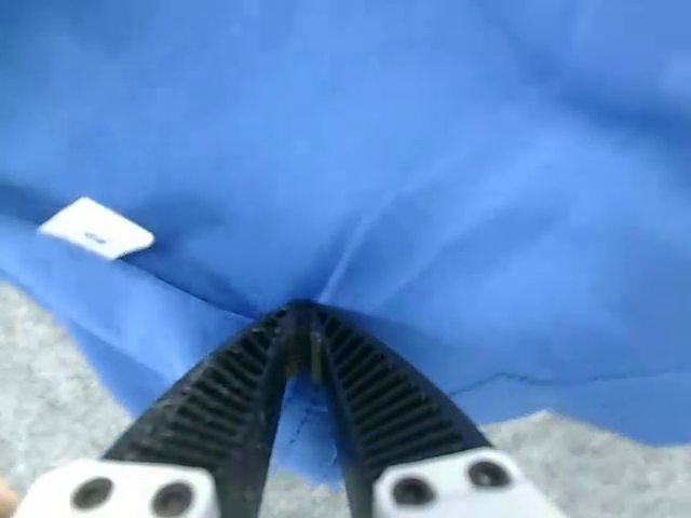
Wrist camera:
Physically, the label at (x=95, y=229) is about 23 mm in length.
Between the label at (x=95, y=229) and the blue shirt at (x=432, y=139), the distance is 88 mm.
